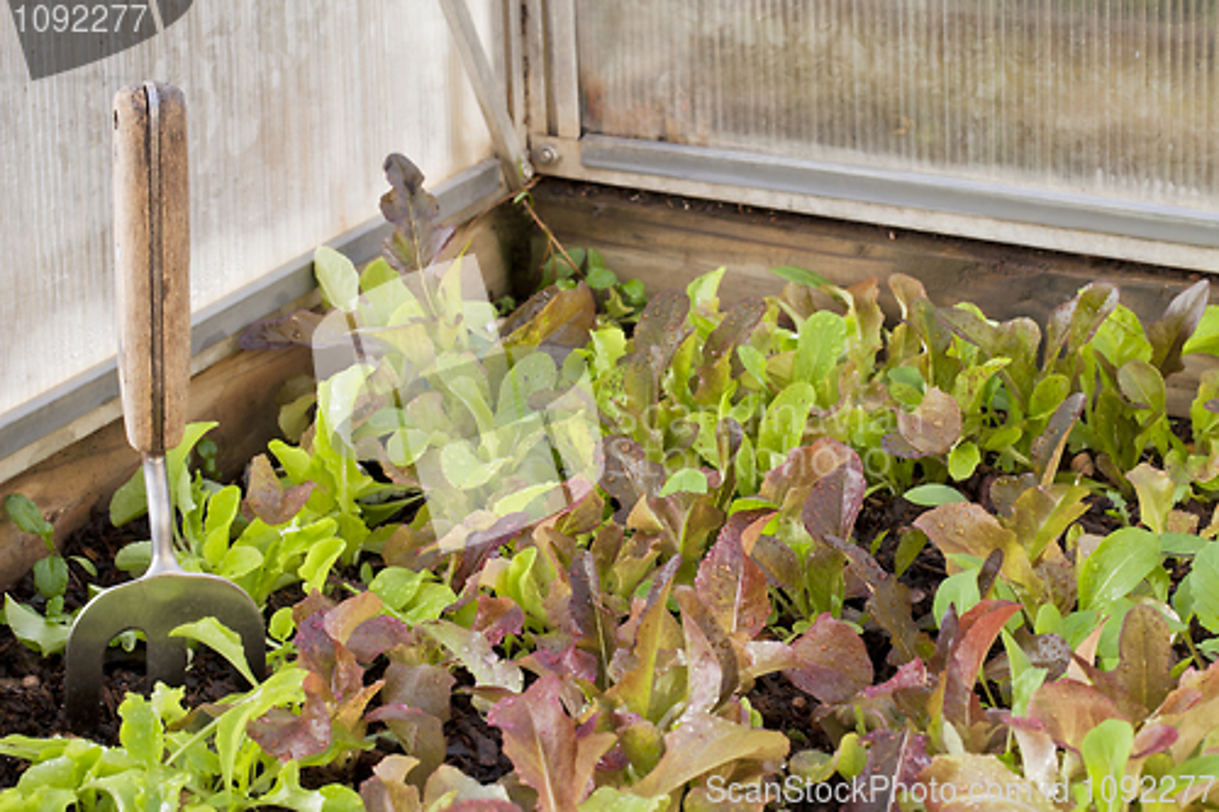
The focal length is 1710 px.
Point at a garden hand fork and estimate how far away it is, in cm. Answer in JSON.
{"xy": [154, 406], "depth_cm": 65.1}
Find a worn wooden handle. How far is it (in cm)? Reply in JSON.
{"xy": [154, 264], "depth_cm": 63.6}
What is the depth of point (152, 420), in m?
0.653
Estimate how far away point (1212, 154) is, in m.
0.845
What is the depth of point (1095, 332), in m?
0.818
